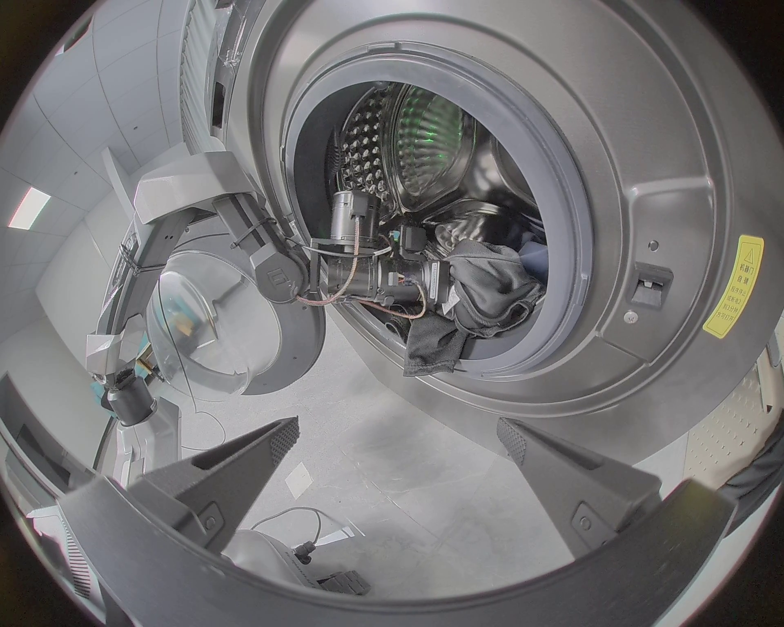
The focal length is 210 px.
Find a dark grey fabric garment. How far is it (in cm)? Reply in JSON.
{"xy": [434, 347], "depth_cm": 25.8}
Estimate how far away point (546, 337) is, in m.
0.125
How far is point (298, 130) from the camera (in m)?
0.138
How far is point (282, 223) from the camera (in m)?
0.306
